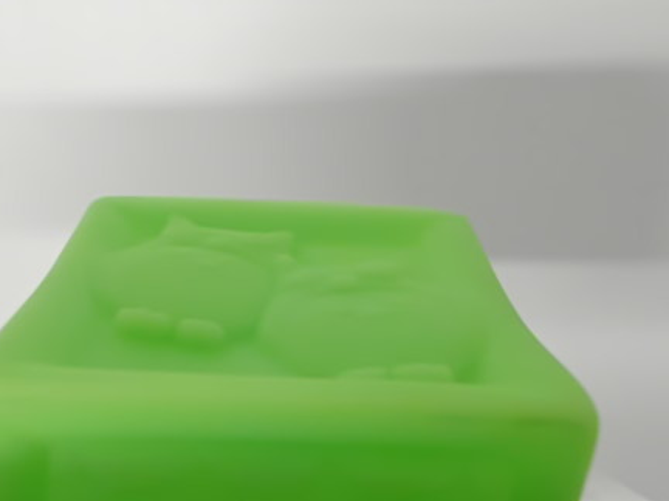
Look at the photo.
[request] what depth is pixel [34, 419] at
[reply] 6.9 cm
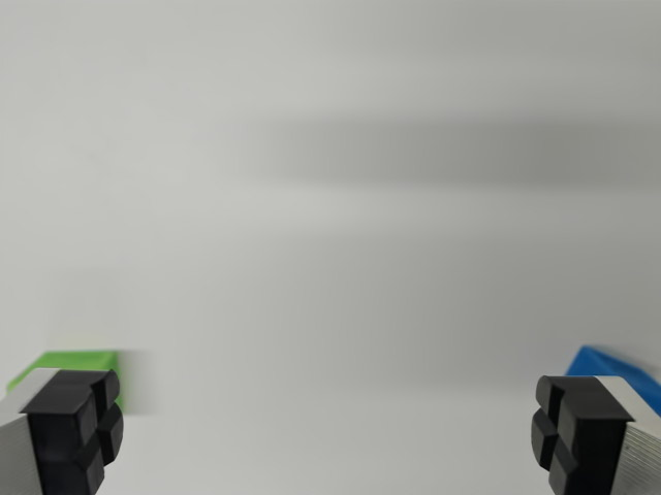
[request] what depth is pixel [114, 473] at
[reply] 42.4 cm
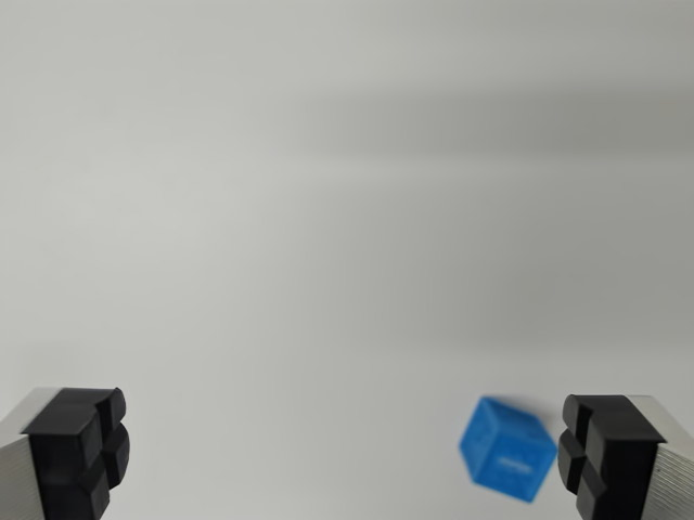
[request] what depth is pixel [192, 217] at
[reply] 44.0 cm
